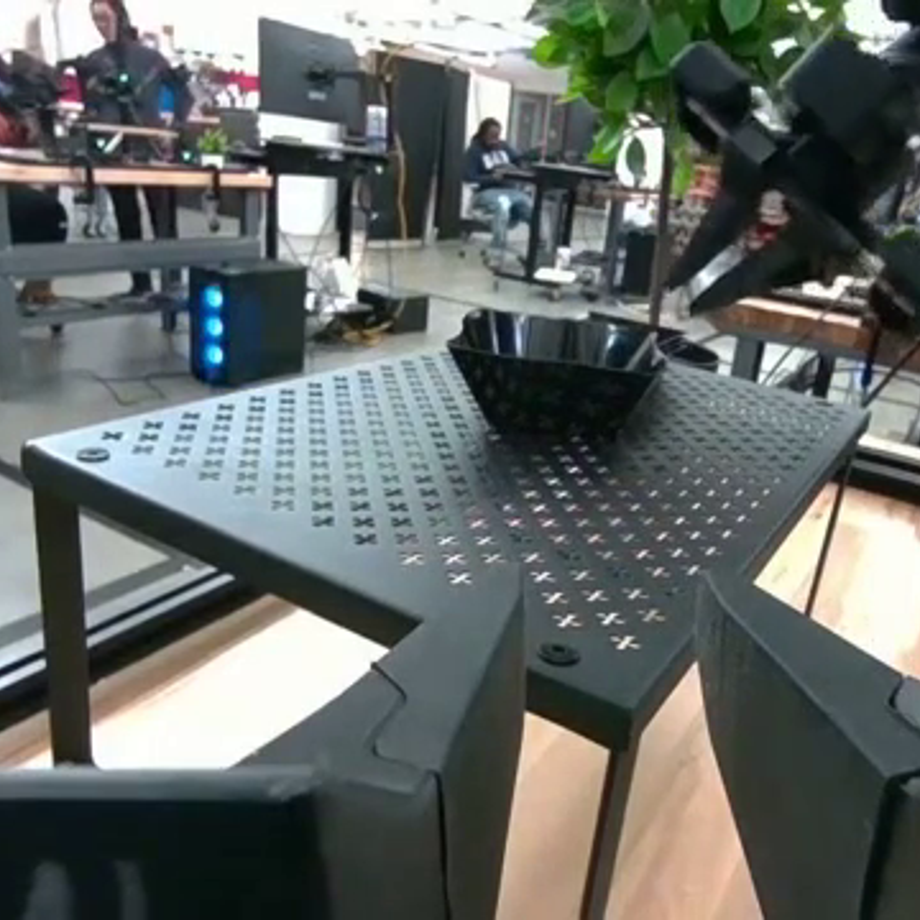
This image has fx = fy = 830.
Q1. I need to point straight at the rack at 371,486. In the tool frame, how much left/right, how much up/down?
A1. It's 7.2 cm to the left and 4.6 cm down in the gripper's frame.

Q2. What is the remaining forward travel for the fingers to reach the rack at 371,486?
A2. Estimated 16.4 cm.

